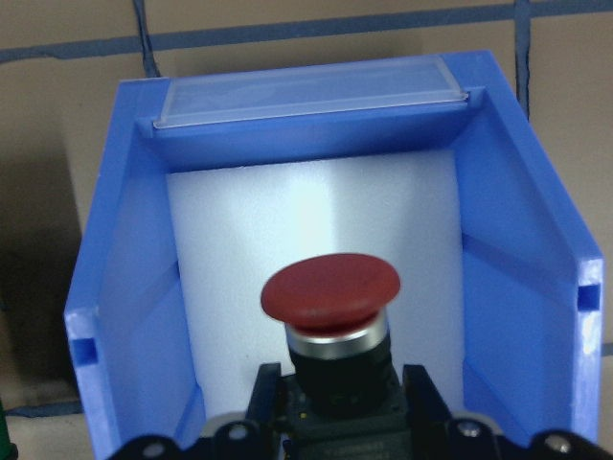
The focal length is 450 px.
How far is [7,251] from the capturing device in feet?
0.96

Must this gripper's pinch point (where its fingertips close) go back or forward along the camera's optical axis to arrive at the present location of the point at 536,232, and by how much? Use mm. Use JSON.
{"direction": "forward", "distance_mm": 31}

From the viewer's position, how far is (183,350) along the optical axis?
10.26 inches

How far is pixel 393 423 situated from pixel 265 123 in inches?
5.93

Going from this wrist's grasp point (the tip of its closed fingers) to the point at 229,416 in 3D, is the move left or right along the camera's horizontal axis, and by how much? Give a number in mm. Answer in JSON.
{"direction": "left", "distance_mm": 33}

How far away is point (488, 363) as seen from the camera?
0.833ft

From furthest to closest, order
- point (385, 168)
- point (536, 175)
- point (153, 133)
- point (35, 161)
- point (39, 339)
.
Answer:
point (39, 339), point (35, 161), point (385, 168), point (153, 133), point (536, 175)

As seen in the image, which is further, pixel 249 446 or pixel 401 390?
pixel 401 390

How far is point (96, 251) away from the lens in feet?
0.57

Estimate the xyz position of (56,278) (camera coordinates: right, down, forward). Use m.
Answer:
(-0.168, 0.031, 0.298)

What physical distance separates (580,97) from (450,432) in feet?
0.89

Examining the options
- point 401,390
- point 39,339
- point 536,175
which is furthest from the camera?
point 39,339

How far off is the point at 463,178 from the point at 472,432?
0.18 m

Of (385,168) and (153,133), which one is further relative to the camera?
(385,168)

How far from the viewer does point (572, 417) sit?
183mm

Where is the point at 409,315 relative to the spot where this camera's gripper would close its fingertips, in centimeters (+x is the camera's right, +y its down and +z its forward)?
(5.2, -0.5, 11.9)

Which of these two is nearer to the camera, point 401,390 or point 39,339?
point 401,390

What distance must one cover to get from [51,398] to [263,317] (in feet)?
0.57

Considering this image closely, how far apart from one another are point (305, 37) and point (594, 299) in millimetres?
213

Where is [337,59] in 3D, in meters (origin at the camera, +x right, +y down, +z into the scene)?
(0.019, -0.108, 0.280)

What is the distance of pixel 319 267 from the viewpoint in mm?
151

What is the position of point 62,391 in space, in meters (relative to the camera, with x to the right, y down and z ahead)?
(-0.173, 0.113, 0.314)

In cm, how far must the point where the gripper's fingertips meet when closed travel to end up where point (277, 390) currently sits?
3.4

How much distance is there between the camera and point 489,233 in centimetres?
23.4

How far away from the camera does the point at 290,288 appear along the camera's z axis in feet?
0.46

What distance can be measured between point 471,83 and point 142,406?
21.8cm

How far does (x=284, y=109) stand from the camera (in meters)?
0.22
